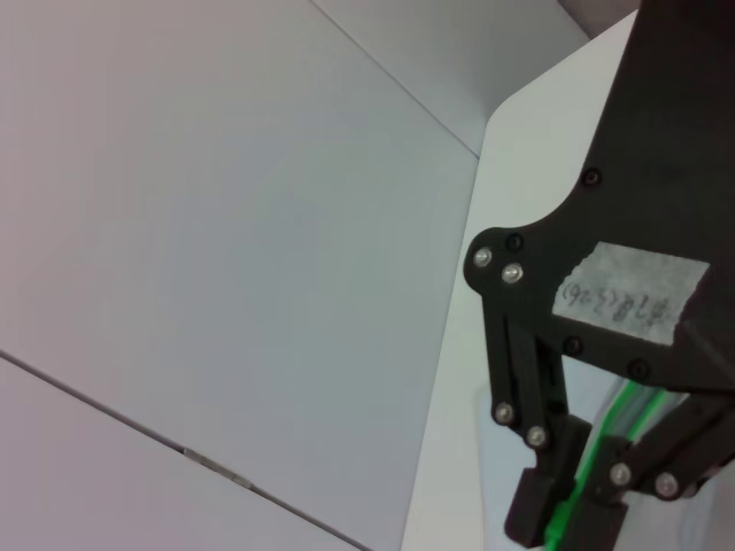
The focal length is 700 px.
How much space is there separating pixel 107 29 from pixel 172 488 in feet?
0.90

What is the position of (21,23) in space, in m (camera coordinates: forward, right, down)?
(0.394, -0.189, -0.143)

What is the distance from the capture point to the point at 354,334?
49.1 cm

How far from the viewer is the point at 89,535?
34.1 cm

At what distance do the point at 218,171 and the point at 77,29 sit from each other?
11.4 centimetres

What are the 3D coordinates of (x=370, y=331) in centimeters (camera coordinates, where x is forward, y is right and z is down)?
(50.3, 0.8, 3.8)

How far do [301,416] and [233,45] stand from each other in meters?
0.26

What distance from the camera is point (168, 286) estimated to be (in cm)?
40.7

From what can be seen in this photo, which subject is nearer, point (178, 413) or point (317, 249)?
point (178, 413)

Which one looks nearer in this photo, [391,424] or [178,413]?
[178,413]

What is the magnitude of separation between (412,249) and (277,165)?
136 millimetres

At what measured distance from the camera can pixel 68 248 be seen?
14.75 inches

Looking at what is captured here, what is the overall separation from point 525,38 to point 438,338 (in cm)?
42.3

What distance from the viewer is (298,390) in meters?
0.45

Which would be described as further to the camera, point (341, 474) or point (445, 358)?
point (445, 358)

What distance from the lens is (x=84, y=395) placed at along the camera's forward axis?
1.178 feet

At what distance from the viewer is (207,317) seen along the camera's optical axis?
419mm

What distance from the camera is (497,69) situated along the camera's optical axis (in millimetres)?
733

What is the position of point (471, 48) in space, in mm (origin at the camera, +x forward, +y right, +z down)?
(708, 112, -231)

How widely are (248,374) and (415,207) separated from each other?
22.6cm

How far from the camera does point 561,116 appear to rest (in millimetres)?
603
